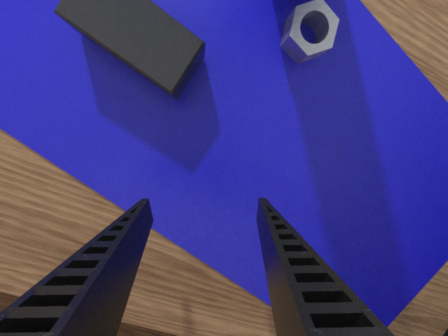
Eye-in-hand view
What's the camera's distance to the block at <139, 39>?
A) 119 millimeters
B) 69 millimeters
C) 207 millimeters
A

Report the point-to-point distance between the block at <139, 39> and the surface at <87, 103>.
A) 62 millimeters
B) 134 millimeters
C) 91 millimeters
A

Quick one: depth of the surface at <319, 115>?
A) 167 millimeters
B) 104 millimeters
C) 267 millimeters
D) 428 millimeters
A

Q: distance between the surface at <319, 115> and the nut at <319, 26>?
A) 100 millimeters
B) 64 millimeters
B

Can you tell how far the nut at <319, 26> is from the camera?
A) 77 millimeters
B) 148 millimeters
B

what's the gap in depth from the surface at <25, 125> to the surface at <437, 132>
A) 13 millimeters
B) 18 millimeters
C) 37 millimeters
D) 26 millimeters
C

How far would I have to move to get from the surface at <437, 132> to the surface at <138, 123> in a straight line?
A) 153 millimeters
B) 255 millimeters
B

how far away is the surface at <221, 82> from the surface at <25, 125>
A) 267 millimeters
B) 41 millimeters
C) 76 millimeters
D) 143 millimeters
D

